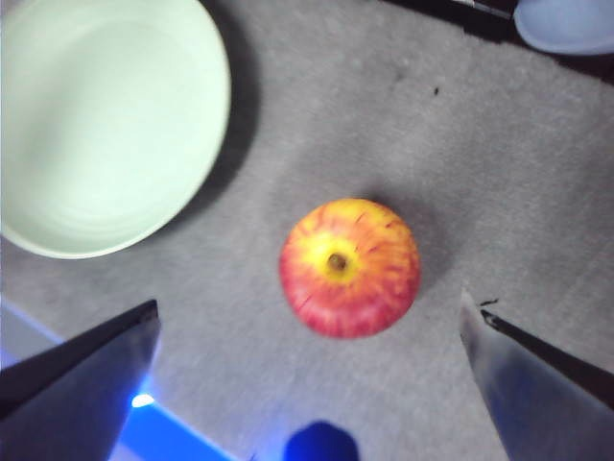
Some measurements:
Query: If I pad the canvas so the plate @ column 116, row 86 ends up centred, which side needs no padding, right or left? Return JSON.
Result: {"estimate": "right"}
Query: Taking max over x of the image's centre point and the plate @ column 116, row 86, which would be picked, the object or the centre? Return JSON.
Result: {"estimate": "the centre"}
